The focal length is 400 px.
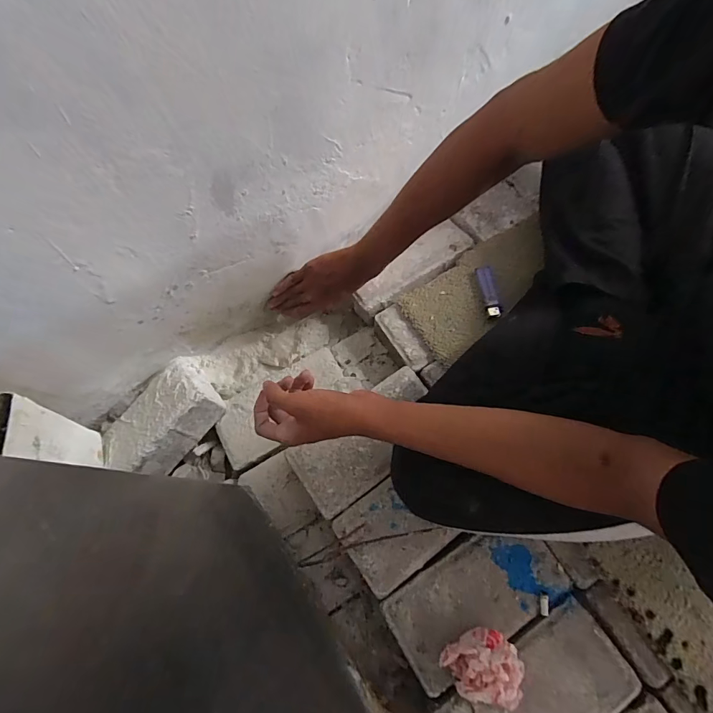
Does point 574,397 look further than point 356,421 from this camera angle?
Yes

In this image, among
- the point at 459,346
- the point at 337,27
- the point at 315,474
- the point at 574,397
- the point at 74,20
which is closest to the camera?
the point at 74,20

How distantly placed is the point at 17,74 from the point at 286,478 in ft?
1.595

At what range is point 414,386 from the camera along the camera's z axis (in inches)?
21.87

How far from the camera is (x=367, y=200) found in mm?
569

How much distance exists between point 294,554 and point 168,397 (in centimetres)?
28.2

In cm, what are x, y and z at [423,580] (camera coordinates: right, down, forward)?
(7.9, 26.3, 46.9)

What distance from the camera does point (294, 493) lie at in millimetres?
559

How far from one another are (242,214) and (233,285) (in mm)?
119

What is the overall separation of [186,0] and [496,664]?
62.5 centimetres

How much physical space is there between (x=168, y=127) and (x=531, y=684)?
66.1 cm

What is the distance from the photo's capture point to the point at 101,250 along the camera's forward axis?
0.414m

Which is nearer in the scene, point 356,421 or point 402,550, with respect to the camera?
point 356,421

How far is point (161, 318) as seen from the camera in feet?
1.752

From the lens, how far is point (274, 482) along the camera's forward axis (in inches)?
22.17

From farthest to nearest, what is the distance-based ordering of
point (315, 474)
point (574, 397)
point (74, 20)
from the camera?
1. point (315, 474)
2. point (574, 397)
3. point (74, 20)

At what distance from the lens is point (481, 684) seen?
1.296 feet

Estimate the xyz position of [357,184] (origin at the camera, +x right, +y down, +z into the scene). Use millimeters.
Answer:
(1, -229, 533)

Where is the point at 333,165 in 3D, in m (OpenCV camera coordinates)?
(-0.028, -0.231, 0.483)

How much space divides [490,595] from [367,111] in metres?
0.572

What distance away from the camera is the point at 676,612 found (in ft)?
1.464

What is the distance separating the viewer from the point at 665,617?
44.5cm

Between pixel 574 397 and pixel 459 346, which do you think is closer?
pixel 574 397
